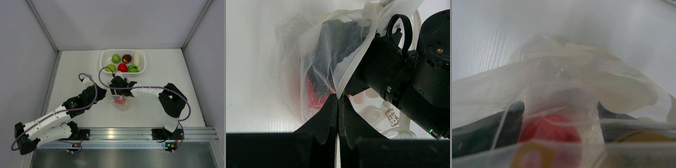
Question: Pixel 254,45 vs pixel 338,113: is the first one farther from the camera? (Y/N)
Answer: Y

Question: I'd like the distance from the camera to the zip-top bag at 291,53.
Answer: Its depth is about 0.323 m.

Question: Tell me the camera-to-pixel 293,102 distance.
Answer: Roughly 0.323 m.

